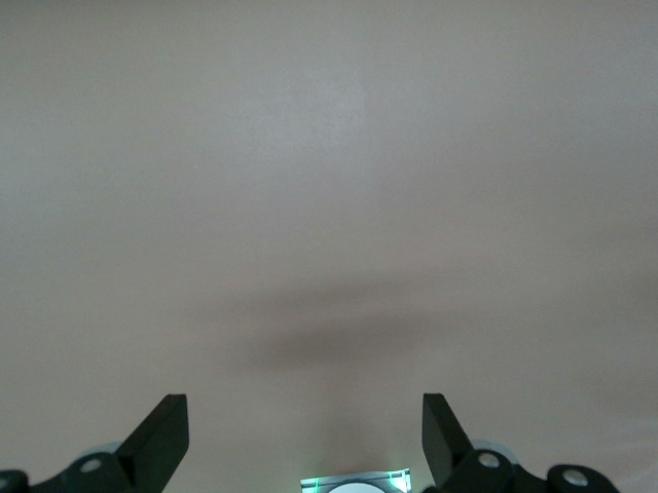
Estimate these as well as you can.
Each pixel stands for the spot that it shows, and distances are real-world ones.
Question: What's the length of the vector from the point at (63,247) to the point at (154,321)?
Answer: 169 mm

Question: Distance of the point at (154,321) from the lens?
Answer: 591 mm

Question: Find the distance between the point at (325,346) and the point at (190,295).
Answer: 213 mm

Question: How far back from the lens is the point at (63,247)?
Answer: 572 mm

Question: Camera distance of the point at (489,299)?
Answer: 586 mm

Question: Based on this photo, what's the distance between the point at (489,299) and the point at (484,308)?
Answer: 16 mm

Question: What's the camera's distance to the point at (325,346)?
Answer: 600 mm

Question: I need to know: is the point at (484,308) over 350 mm from the camera? (Y/N)
Answer: Y

